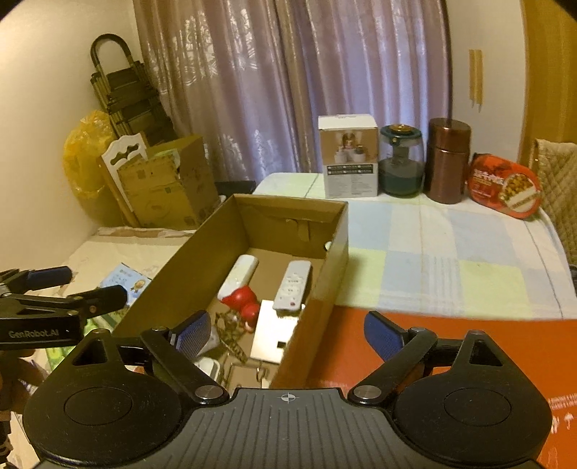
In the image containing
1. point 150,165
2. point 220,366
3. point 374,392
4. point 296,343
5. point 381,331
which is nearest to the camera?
point 374,392

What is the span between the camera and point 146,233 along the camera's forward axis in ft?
4.002

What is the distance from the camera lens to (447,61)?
934 millimetres

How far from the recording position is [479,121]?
0.762m

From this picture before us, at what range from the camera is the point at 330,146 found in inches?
22.36

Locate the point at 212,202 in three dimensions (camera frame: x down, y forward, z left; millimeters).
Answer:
(-244, 1342, 390)

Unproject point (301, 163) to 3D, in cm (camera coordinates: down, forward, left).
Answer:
(-52.9, 161.5, -8.2)

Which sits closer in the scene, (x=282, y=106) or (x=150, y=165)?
(x=150, y=165)

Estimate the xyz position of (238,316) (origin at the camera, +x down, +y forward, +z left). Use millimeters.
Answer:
(102, 402, 75)

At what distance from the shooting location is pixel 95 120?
1.089m

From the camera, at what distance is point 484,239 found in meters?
0.464

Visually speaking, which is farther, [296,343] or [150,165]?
[150,165]

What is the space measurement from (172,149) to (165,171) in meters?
0.233

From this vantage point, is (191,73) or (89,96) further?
(191,73)

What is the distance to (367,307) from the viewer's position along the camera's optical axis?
0.408 m

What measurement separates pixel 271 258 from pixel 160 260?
0.721 m

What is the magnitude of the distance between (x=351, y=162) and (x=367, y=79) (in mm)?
945

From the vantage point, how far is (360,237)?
21.20 inches

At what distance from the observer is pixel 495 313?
1.111ft

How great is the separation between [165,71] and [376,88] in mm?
1386

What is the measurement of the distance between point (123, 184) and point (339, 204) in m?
1.213

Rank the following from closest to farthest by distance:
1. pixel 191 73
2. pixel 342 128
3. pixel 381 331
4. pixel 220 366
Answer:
pixel 381 331 < pixel 220 366 < pixel 342 128 < pixel 191 73

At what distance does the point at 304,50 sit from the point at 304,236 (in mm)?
1220
